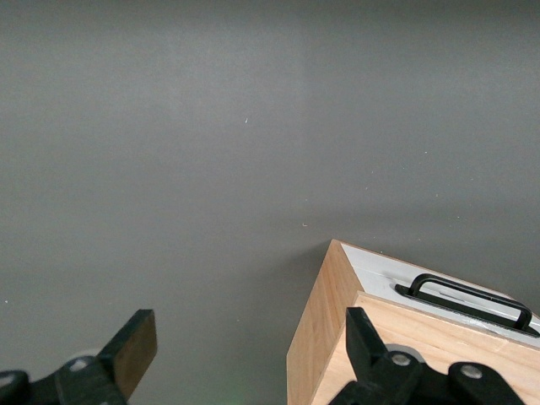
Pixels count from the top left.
Is the handle to the gripper's left or to its right? Answer in a sentence. Relative to my fingers, the handle is on my right.
How far in front of the tool tip does the handle sit along the gripper's pointing direction, ignoring sideways offset? Report lengths in centimetres. Answer in a sentence. The forward offset of the handle from the gripper's fingertips along the gripper's axis is 26.1 centimeters.
